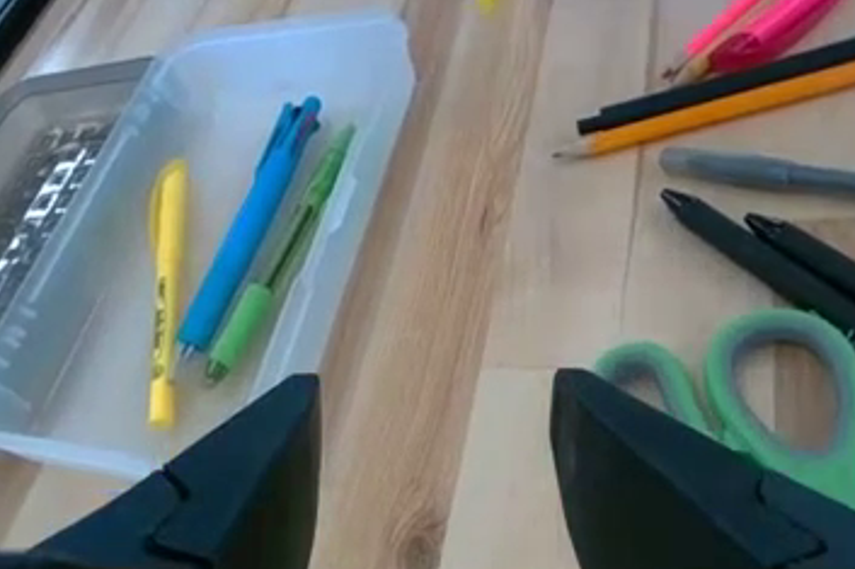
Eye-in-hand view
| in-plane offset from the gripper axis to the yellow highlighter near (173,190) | Left by 10.2 centimeters, down by 3.1 centimeters |
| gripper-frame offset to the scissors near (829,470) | Right by 10.7 centimeters, down by 5.9 centimeters, forward by 7.3 centimeters |
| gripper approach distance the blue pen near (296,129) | 25.8 centimeters |
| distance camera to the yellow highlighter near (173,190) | 36.3 centimeters |
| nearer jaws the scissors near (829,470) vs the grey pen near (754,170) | The scissors |
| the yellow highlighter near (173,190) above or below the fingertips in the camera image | Above |
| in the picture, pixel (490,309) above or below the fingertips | Above |
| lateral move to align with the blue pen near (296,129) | Left by 4.4 centimeters |
